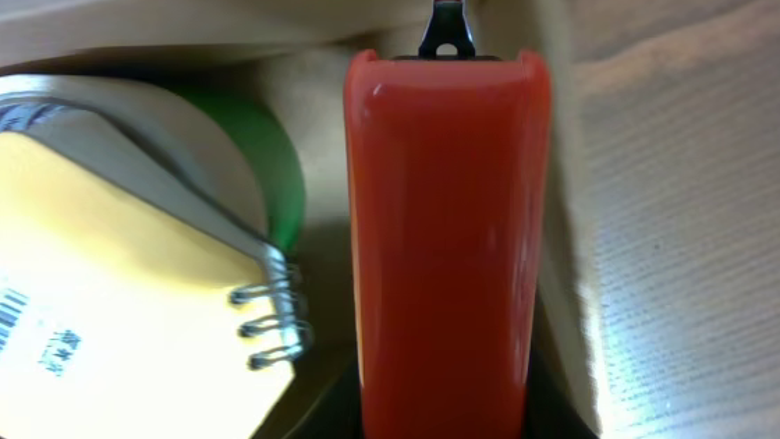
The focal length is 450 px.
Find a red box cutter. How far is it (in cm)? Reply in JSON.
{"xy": [446, 113], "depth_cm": 5.4}
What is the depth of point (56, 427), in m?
0.107
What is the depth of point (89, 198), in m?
0.093
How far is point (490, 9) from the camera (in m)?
0.172
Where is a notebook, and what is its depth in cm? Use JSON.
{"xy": [127, 368], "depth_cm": 10.3}
